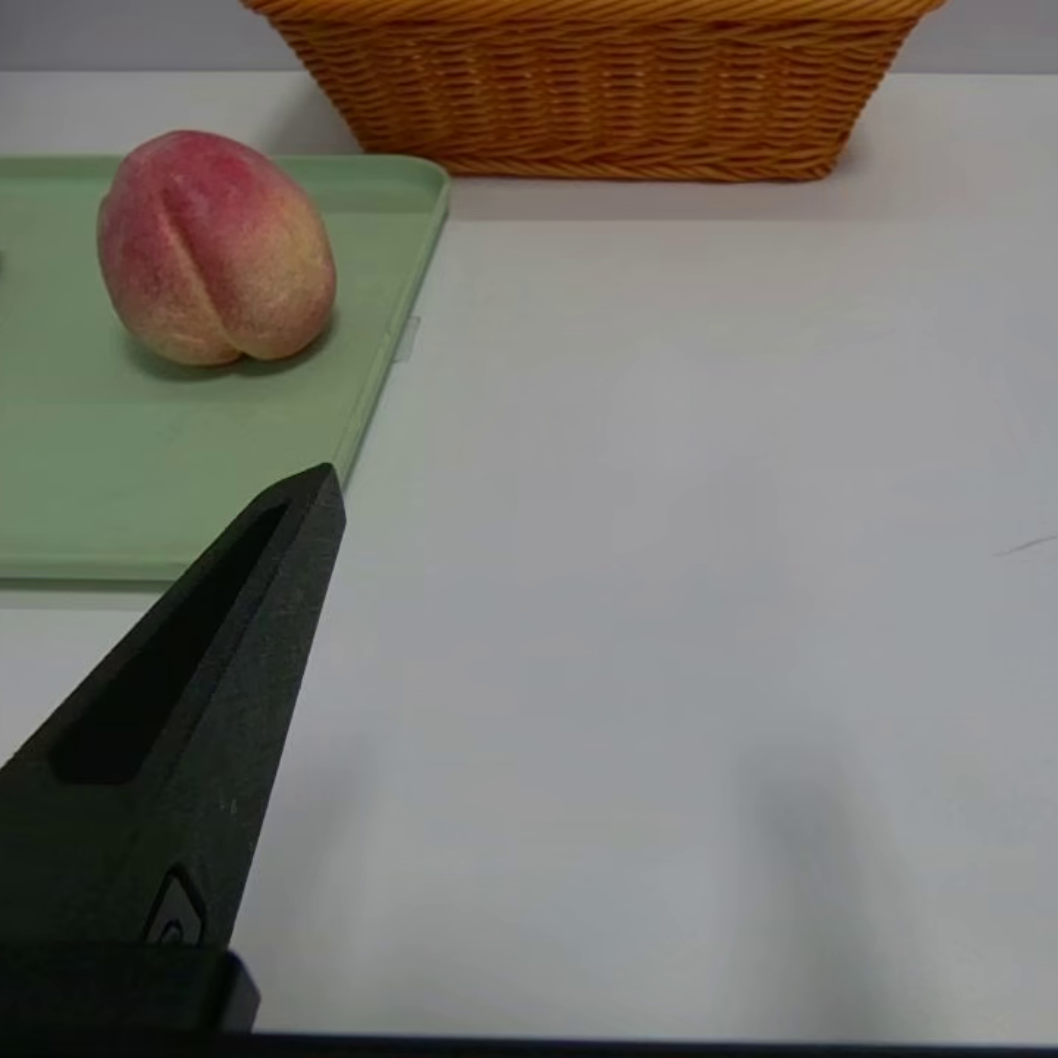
Q: If the two vertical halves of the frame changed places, would the peach be found to the left of the centre line?
A: No
Q: To push the peach off the nearer of the photo's left and right edges, which side of it do I poke, left or right?
A: Right
